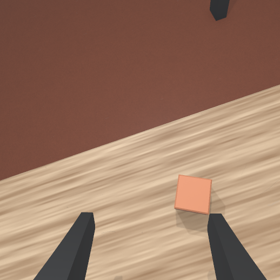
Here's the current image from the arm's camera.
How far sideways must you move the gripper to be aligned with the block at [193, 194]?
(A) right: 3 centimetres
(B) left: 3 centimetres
A
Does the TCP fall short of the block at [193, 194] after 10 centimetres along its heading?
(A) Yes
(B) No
B
